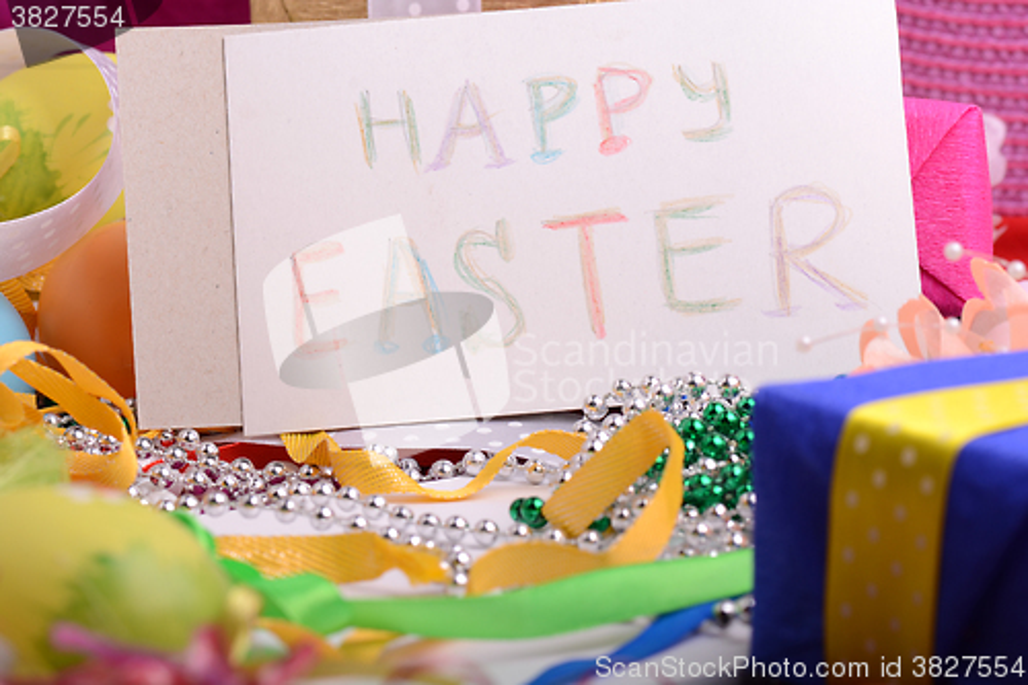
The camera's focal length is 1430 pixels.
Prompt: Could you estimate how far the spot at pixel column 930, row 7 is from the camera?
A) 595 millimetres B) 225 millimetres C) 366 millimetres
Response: A

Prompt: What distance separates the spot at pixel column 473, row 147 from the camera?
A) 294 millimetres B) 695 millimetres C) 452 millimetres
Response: C

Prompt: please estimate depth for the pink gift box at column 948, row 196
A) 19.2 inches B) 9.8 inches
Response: A

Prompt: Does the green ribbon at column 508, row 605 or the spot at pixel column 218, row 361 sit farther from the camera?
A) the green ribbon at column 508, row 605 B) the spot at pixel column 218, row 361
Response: B

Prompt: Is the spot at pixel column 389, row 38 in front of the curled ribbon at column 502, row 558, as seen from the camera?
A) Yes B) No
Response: B

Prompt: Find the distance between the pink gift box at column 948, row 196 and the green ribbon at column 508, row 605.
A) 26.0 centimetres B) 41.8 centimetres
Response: A

